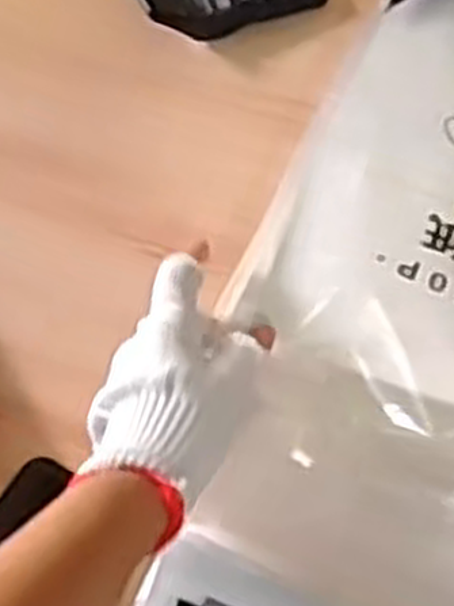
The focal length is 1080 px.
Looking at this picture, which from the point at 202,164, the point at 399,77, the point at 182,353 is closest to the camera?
the point at 182,353

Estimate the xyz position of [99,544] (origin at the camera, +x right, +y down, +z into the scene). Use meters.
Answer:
(-0.052, 0.098, 0.453)

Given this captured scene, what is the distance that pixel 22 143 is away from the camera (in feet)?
2.50

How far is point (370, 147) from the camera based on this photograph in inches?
25.39

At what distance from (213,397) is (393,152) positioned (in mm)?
210

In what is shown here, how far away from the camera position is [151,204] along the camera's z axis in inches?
28.88

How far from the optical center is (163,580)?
22.95 inches

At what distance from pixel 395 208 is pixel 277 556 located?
204 mm

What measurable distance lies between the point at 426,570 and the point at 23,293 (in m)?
0.32

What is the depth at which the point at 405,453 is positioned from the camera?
1.783 ft

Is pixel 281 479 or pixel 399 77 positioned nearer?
pixel 281 479

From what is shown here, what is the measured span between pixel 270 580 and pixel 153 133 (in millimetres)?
340

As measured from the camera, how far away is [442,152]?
0.64 metres

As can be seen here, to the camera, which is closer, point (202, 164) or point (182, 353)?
point (182, 353)

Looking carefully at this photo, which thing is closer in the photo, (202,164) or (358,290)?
(358,290)

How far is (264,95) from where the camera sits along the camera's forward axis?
0.79m

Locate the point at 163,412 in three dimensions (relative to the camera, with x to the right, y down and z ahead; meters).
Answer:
(-0.030, 0.050, 0.508)

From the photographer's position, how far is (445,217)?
61.7cm

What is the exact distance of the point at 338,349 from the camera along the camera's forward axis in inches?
22.95

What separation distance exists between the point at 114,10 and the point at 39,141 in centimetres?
14.4

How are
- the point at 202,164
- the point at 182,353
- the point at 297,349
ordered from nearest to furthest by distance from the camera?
the point at 182,353, the point at 297,349, the point at 202,164

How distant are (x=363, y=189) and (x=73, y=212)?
8.22 inches

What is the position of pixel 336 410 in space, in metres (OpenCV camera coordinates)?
(0.055, 0.053, 0.561)
